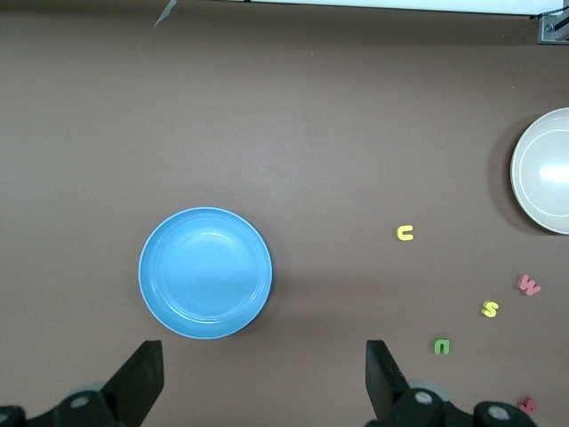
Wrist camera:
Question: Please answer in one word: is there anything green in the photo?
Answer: Yes

Question: How far away does point (x=348, y=226) sit from the point where this was shot in millimeters? Tell me briefly.
Answer: Point (x=348, y=226) sits about 544 millimeters away.

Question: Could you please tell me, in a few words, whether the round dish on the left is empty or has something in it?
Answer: It is empty.

Question: Point (x=509, y=23) is how far from the camera in millimeters? Tell me briefly.
Answer: Somewhere near 553 millimeters.

Question: what is distance between the blue plate at pixel (x=205, y=273) and point (x=461, y=223)
(in millimeters) Tell me briefly.
Answer: ~413 millimeters

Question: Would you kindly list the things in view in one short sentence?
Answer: There is a blue plate, a white plate, several small colourful letters and two dark gripper parts on a brownish-grey surface.

Question: does the camera sit more than 300 millimeters from the blue plate at pixel (x=205, y=273)
True or false?
Answer: True.

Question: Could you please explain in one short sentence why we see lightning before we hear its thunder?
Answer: Light travels much faster than sound, so the flash reaches us first.

